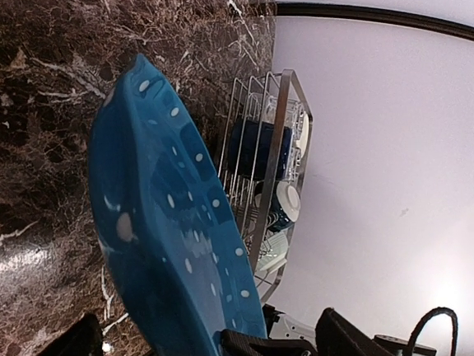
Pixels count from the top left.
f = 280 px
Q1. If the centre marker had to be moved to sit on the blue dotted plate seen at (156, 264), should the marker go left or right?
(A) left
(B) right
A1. (A)

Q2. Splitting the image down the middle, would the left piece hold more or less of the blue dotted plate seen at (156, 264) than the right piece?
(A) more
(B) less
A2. (A)

